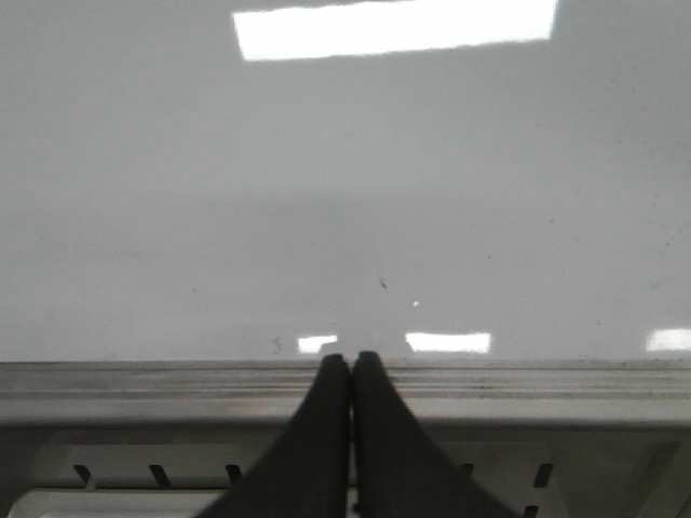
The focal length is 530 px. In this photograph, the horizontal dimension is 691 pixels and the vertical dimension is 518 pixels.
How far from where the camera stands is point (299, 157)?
0.592ft

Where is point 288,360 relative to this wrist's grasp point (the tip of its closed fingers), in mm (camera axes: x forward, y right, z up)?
(51, -20, -4)

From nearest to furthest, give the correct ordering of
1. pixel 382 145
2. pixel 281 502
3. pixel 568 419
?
pixel 281 502 < pixel 568 419 < pixel 382 145

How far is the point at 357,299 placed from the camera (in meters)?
0.173

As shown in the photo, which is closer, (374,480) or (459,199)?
(374,480)

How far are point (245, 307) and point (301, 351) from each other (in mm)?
24

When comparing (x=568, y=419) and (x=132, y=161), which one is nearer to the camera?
(x=568, y=419)

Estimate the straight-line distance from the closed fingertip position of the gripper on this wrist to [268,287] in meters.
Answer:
0.066

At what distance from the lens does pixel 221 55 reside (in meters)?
0.187

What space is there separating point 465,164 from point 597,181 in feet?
0.140

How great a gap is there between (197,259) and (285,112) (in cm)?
5.9

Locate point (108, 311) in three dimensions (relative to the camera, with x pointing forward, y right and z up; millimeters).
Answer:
(176, -80, -21)

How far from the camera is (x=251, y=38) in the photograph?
0.613 feet

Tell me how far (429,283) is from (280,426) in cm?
6.5

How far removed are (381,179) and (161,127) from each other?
0.079m

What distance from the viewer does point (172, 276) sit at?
0.177 metres

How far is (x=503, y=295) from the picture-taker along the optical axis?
170mm

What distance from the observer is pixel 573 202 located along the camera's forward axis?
0.173 m

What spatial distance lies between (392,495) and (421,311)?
0.108 metres

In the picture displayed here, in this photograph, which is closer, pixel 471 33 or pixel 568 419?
pixel 568 419

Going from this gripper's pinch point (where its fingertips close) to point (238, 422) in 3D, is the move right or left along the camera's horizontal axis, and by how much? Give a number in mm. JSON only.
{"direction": "left", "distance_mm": 35}

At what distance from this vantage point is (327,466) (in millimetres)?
72

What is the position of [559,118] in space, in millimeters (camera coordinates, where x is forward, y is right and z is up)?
(177, 70, 43)

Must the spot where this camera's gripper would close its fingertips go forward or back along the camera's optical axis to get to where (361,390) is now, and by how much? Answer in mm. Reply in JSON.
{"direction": "back", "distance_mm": 23}

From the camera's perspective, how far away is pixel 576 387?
161 millimetres

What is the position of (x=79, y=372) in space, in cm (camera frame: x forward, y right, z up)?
(17.0, -8.6, -4.0)

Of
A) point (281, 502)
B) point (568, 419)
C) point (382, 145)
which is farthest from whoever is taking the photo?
point (382, 145)
